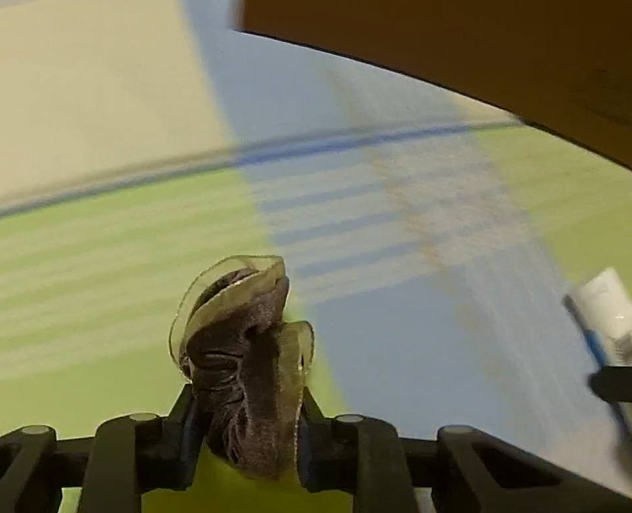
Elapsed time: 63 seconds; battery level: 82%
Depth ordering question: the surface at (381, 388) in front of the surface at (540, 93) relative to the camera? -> Yes
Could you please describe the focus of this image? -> Somewhat soft and slightly blurry.
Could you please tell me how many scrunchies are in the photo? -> There is one scrunchie in the photo.
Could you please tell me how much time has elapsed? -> The elapsed time is 63 seconds.
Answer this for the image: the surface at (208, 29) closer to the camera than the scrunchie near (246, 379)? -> No
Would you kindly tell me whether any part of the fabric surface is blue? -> Yes, part of the fabric is blue.
